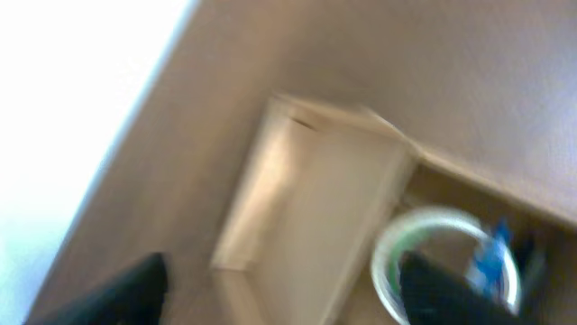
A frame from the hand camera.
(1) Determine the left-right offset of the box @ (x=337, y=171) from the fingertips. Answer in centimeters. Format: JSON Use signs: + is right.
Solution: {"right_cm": 4.2}
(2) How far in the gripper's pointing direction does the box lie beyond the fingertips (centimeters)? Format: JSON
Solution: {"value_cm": 15.2}
